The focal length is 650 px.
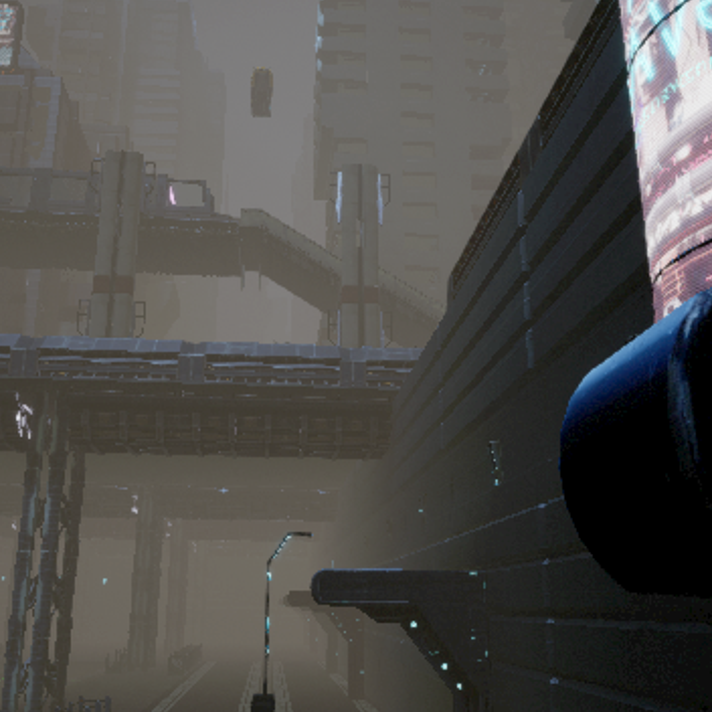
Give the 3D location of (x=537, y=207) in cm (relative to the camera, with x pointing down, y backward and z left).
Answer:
(-248, -1226, -315)

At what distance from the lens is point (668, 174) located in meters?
7.62

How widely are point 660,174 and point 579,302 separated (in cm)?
282

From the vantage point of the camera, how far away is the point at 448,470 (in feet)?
56.9

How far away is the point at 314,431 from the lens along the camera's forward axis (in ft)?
79.9

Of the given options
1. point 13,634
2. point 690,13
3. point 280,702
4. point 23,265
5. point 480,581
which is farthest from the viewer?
point 23,265

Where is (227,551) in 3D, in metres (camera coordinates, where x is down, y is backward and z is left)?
(23.59, -73.88, 15.45)

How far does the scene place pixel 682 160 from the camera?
8.11m

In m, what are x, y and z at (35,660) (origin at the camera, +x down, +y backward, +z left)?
(10.42, -20.12, 10.99)

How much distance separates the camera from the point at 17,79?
191ft

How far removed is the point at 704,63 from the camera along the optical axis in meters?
7.76

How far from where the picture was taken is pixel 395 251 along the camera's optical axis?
187ft

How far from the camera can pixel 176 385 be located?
2331 cm

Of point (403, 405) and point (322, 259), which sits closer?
point (403, 405)

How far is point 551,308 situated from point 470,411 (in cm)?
447

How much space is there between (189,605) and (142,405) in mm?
59340

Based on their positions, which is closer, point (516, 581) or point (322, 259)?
point (516, 581)

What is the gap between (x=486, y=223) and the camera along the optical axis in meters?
16.2

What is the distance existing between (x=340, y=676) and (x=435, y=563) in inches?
972

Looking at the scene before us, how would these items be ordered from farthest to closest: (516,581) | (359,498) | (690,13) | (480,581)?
(359,498)
(480,581)
(516,581)
(690,13)

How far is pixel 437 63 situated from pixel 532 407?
5927cm

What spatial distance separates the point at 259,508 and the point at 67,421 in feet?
69.9

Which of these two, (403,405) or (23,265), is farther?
(23,265)
